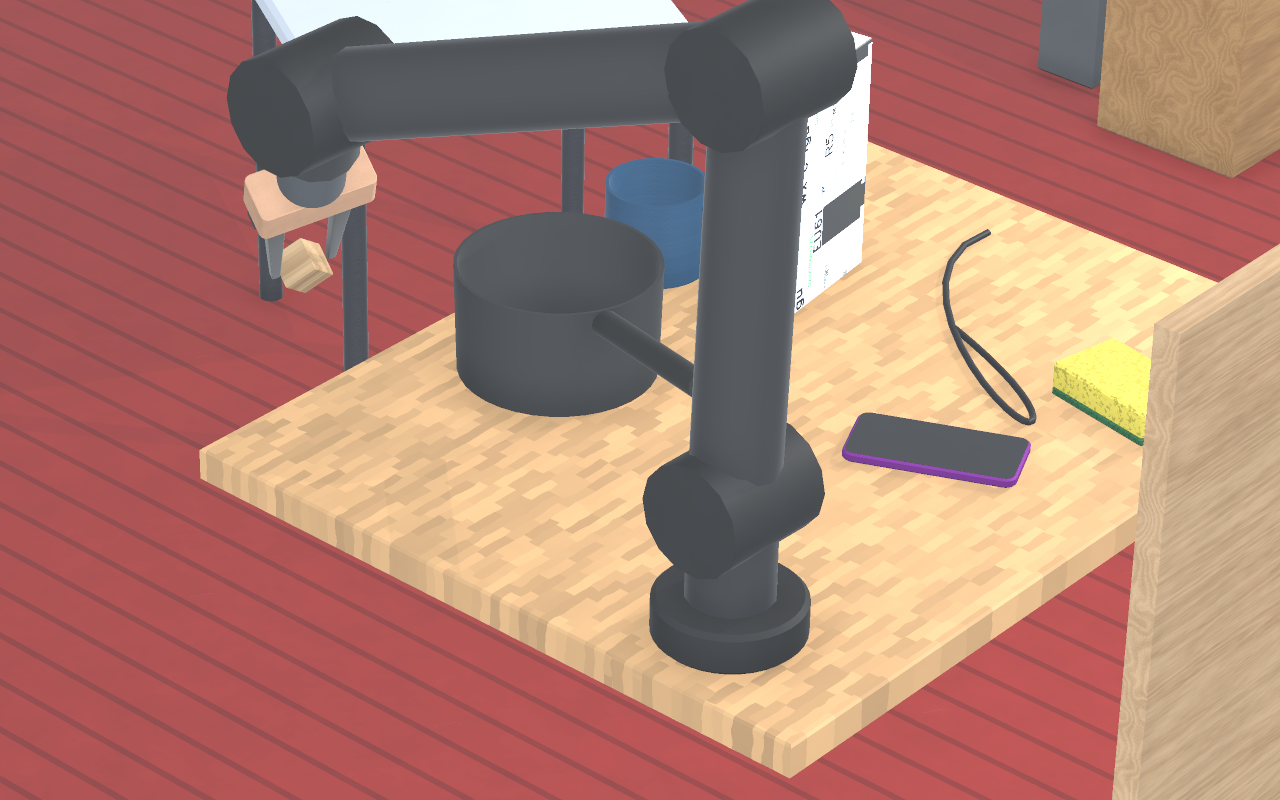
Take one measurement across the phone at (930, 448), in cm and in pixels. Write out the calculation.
True span ≈ 14.1 cm
Edge pixels: (849, 435), (1024, 464)
Span in the image = √((1024 − 849)² + (464 − 435)²) = 177 px
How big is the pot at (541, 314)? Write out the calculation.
True span ≈ 16.5 cm
Edge pixels: (455, 317), (661, 310)
Span in the image = √((661 − 455)² + (317 − 310)²) = 206 px
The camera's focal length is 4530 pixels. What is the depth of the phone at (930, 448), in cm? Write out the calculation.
Distance = focal length × true span ÷ span in the image = 4530 × 14.1 ÷ 177 = 360.9 cm
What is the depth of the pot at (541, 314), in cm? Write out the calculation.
Distance = focal length × true span ÷ span in the image = 4530 × 16.5 ÷ 206 = 362.8 cm
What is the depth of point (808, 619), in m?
3.333
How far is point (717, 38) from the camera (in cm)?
305.4
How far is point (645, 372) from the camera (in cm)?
364.0
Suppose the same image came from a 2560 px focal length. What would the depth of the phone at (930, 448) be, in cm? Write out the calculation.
Distance = focal length × true span ÷ span in the image = 2560 × 14.1 ÷ 177 = 203.9 cm
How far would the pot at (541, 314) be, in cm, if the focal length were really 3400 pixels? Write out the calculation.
Distance = focal length × true span ÷ span in the image = 3400 × 16.5 ÷ 206 = 272.3 cm
